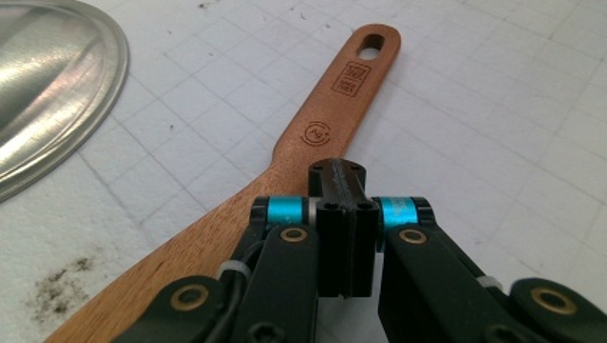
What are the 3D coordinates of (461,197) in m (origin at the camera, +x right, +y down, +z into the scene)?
(0.056, 0.010, 0.108)

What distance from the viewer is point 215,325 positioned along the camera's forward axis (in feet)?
0.15

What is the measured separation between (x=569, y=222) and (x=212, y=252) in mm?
115

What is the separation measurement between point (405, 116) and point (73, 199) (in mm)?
131

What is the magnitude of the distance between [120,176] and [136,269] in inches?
1.55

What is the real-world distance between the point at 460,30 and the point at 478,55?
19 mm

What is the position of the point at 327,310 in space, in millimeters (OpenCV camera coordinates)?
(7, 42, 93)

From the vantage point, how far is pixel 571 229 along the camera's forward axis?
101mm

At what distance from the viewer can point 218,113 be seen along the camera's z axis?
13.1 centimetres

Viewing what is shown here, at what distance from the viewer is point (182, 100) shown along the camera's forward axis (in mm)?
136

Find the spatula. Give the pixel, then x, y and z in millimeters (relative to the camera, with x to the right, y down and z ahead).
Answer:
(315, 135), at (5, -13, 112)

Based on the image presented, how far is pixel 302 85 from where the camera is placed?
0.456 ft

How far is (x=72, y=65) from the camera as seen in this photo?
0.14 metres

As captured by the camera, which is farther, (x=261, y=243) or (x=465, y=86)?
(x=465, y=86)

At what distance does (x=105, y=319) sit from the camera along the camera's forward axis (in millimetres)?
79

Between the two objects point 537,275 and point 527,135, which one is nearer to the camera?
point 537,275

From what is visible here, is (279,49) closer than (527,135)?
No

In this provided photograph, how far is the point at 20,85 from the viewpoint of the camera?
138 mm
